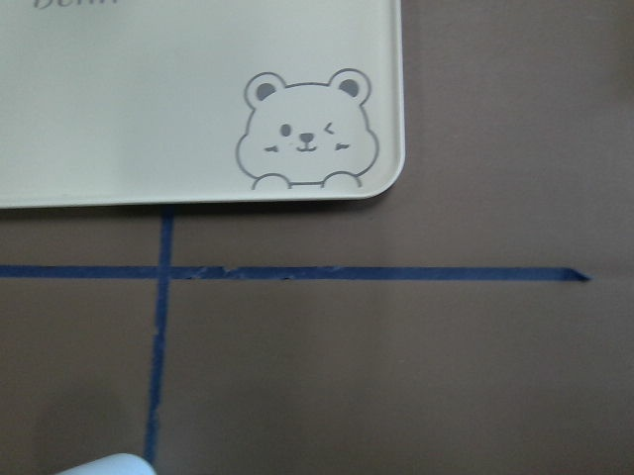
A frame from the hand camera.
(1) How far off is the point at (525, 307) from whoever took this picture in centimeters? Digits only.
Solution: 33.8
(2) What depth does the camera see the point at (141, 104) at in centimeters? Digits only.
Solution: 38.1
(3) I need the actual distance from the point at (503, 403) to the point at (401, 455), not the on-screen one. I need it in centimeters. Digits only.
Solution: 8.3
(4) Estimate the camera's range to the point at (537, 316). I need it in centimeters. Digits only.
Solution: 33.7
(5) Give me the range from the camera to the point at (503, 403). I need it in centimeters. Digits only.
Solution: 32.9
